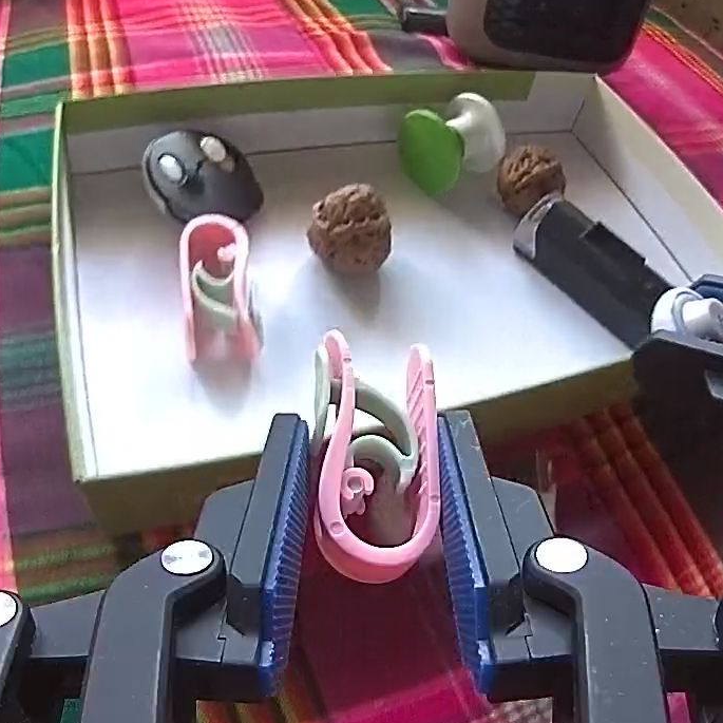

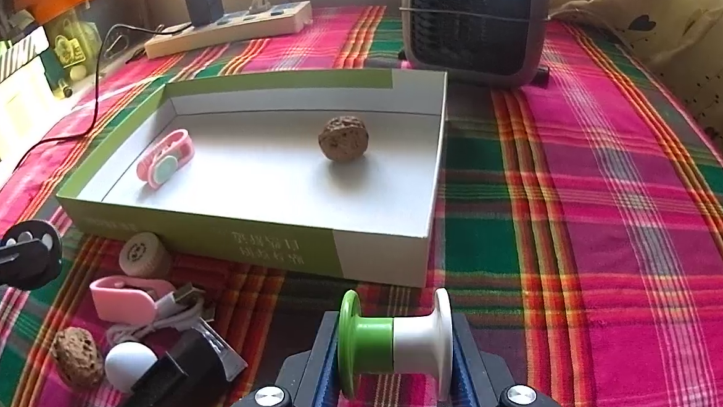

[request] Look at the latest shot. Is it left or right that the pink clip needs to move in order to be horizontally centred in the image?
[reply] right
